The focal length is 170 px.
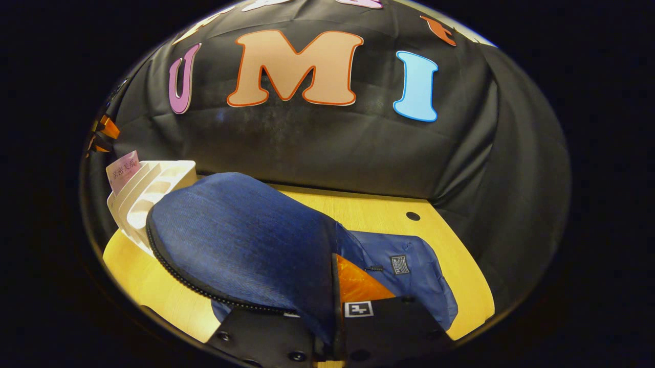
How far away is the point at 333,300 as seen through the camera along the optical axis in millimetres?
75

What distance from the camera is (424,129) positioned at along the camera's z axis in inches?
16.42

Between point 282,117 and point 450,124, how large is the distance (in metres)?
0.54

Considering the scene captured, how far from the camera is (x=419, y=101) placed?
0.37 m

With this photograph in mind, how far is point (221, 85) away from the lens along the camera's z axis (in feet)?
0.95

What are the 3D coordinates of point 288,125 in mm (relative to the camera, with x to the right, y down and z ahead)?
(-105, -192, 398)

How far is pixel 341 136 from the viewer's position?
42.5 centimetres

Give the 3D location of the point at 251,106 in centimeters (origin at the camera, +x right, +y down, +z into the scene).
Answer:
(-20.3, -25.0, 35.0)

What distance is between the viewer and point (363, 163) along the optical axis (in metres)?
0.47

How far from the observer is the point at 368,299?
2.98 inches

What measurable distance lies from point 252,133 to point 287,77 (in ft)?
0.65

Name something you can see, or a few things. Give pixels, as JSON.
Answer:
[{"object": "yellow table", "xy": [138, 286]}]

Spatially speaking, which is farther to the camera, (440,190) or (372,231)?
(440,190)

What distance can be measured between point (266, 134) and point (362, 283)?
44.4cm

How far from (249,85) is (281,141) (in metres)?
0.21

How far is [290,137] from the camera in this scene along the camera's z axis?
41.9cm

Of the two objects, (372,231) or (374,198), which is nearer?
(372,231)

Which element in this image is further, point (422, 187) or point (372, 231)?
point (422, 187)
